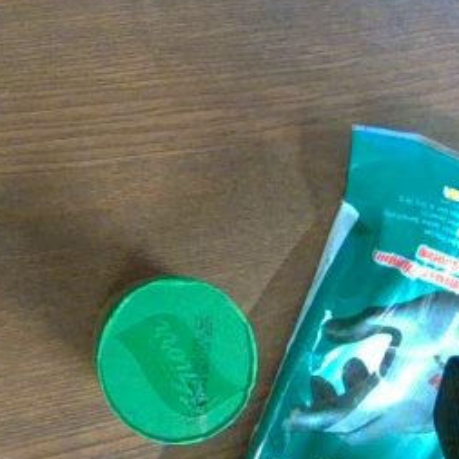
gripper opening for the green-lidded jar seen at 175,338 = 2.6 inches.
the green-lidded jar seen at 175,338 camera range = 9.6 inches.
